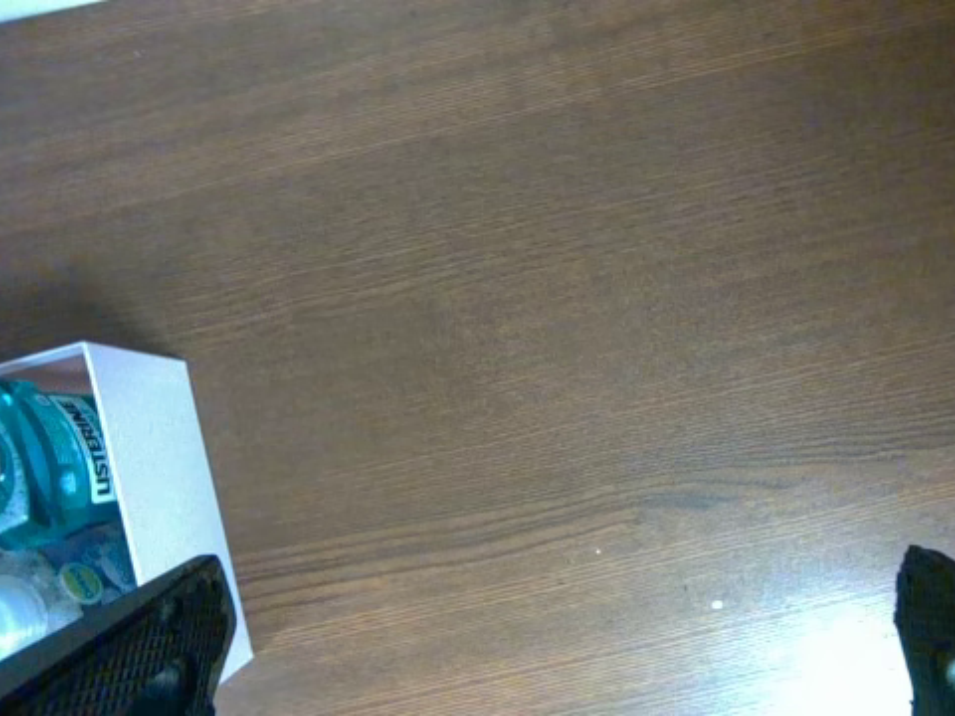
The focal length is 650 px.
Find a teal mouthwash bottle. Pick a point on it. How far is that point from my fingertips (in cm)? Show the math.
Where the fingertips would meet: pixel (539, 592), depth ≈ 9.5 cm
Teal mouthwash bottle: pixel (10, 464), depth ≈ 27.7 cm
Ahead = object depth - fingertip depth = 27.7 - 9.5 = 18.2 cm
Right of the fingertips ≈ -23.0 cm
Down from the fingertips ≈ 1.2 cm
Total distance = sqrt(ahead^2 + right^2 + down^2) = sqrt(18.2^2 + (-23.0)^2 + 1.2^2) = 29.4 cm
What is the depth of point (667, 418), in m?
0.41
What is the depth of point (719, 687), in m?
0.39
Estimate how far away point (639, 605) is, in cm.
39.3
